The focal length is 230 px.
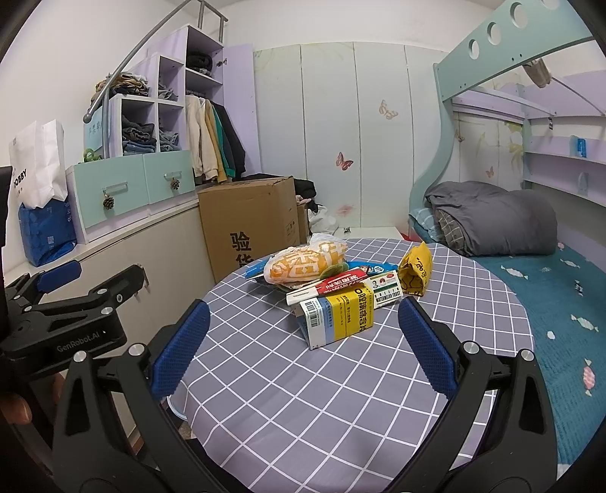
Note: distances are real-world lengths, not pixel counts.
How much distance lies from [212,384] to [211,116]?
1.425 meters

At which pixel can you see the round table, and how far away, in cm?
(303,398), 19.5 cm

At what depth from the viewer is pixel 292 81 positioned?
1471 millimetres

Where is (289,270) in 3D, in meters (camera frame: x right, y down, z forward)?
(-0.020, 0.052, 0.324)

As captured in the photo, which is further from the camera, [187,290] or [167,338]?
[187,290]

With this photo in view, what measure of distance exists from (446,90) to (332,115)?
2.837 feet

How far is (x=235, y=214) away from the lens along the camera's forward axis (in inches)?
42.91

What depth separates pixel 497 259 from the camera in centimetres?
89.9

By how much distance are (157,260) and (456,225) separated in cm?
141.2

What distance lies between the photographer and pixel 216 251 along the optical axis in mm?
1182

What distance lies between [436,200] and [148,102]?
174.2 centimetres

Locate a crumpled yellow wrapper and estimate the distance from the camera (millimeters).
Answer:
[416, 273], 330 millimeters

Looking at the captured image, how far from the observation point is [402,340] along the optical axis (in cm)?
25.5

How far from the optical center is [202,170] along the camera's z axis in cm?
121.5

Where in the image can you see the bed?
[548, 296]

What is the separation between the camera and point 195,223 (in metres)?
1.121

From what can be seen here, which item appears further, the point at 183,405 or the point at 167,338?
the point at 183,405

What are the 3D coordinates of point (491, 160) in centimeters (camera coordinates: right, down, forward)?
(148.8, -57.7, 134.7)

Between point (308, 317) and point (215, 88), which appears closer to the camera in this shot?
point (308, 317)

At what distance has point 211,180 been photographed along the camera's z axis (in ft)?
4.478
